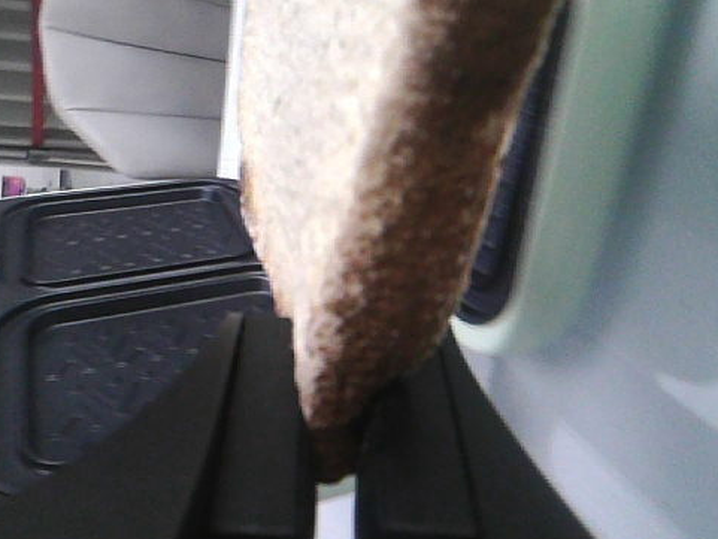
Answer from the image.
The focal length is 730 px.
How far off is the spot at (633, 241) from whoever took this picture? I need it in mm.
281 mm
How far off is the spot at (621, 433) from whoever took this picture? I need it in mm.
291 mm
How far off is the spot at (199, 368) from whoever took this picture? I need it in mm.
97 mm
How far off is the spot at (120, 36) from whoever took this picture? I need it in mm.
1397 mm
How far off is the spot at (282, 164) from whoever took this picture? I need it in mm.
121 mm
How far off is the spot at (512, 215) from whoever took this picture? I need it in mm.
253 mm
